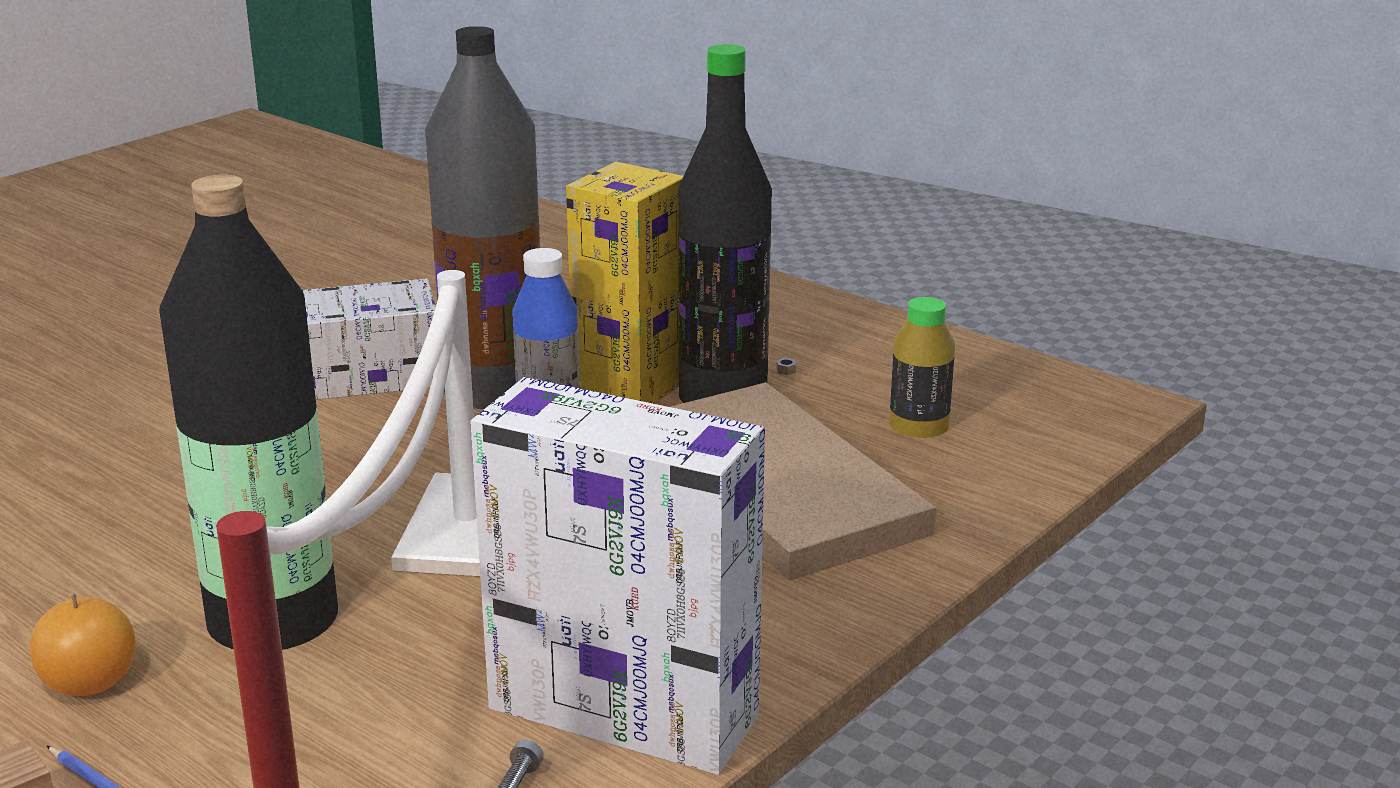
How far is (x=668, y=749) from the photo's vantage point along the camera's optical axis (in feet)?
3.407

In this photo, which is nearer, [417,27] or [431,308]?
[431,308]

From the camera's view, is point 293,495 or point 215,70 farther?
point 215,70

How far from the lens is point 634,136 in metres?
4.649

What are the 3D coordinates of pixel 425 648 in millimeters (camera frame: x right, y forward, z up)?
(-182, 1147, -169)

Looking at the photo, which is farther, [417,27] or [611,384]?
[417,27]

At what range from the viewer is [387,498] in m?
1.044

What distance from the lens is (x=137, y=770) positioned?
3.391 feet

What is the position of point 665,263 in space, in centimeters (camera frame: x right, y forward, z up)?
(-2.8, 142.7, 10.8)

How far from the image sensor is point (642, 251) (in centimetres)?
139.2

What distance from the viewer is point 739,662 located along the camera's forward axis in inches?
40.41

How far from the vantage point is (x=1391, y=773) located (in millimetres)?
2276

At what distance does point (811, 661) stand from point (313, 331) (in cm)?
55.2

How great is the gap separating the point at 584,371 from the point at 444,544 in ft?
0.912

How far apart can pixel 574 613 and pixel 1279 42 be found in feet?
10.378

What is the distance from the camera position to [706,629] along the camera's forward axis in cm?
98.8

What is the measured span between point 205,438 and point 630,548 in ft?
0.944
